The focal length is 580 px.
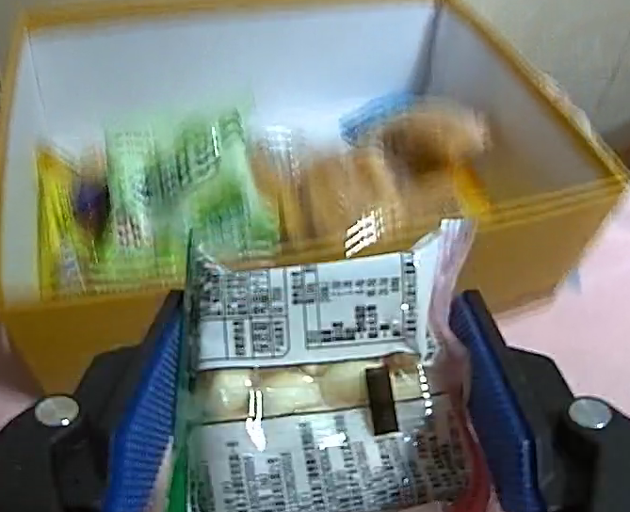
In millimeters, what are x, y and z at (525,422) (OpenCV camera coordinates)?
(30, 25, 79)

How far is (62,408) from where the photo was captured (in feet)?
0.256

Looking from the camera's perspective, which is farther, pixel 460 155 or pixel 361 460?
pixel 460 155

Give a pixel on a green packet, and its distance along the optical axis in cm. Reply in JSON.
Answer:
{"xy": [190, 168], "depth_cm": 27.7}

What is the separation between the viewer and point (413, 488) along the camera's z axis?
0.102 meters

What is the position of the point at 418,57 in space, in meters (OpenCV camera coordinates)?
(0.088, -0.165, 0.460)

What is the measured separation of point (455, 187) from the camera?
0.385 m

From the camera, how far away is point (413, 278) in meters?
0.114

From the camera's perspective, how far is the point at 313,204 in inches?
12.41

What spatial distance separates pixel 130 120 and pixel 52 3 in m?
0.136

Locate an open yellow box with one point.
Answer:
(96,337)

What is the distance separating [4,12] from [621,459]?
1.695 feet

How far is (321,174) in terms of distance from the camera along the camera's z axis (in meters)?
0.326

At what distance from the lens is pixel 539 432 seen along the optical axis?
3.02 inches

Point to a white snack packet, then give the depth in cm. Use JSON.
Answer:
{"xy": [313, 403], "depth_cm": 10.6}

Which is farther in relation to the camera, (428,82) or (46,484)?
(428,82)

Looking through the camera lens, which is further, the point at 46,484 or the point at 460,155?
the point at 460,155

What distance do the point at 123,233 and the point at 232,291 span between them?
172mm

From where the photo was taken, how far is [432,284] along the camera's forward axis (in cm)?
11.4

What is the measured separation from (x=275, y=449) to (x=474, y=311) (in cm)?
4.5
